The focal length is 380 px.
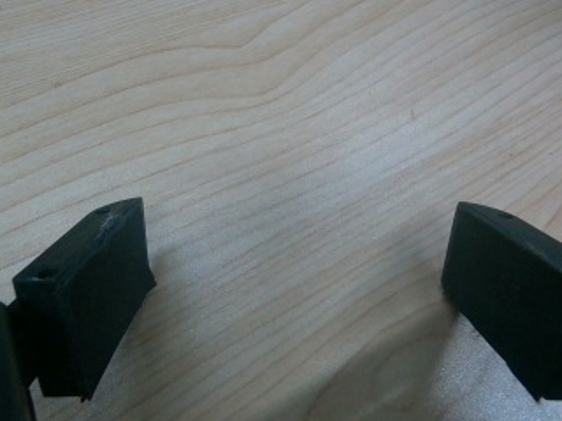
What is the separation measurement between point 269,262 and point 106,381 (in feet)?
0.162

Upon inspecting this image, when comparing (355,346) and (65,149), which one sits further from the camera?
(65,149)

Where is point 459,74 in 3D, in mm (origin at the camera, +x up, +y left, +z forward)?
(49, -64, 139)

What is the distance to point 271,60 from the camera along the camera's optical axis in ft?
0.455

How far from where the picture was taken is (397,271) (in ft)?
0.344

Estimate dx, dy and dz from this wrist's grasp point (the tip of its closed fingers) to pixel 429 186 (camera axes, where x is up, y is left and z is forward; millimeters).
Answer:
(15, -41, 4)

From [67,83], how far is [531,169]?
15.7 centimetres

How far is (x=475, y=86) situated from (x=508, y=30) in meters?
0.036

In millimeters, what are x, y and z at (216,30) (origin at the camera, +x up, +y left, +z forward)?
(69, 25, 145)

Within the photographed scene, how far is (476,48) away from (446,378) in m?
0.119

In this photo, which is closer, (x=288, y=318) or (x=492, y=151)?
(x=288, y=318)

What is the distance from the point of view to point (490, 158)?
0.123 meters

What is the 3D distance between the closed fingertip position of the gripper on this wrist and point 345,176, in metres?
0.024

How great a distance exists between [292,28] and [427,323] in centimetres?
11.5

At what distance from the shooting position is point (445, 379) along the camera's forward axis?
0.305ft

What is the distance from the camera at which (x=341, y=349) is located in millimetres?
95

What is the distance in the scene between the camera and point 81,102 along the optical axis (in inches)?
4.97

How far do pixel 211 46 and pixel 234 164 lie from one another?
5.3 cm

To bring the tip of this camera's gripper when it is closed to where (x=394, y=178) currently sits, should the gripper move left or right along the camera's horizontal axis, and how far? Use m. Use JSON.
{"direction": "right", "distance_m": 0.031}

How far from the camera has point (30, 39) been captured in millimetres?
139

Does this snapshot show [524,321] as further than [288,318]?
No

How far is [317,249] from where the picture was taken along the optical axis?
0.349 ft

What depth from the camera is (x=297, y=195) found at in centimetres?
11.4

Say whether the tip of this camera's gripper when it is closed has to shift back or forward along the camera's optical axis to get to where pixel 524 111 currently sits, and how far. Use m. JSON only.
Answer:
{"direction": "forward", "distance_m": 0.019}

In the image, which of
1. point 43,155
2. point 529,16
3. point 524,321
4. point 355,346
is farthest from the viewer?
point 529,16

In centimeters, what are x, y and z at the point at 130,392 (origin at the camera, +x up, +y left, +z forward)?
(-4.3, 3.6, 8.8)

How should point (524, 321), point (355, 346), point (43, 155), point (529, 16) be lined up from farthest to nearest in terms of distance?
1. point (529, 16)
2. point (43, 155)
3. point (355, 346)
4. point (524, 321)
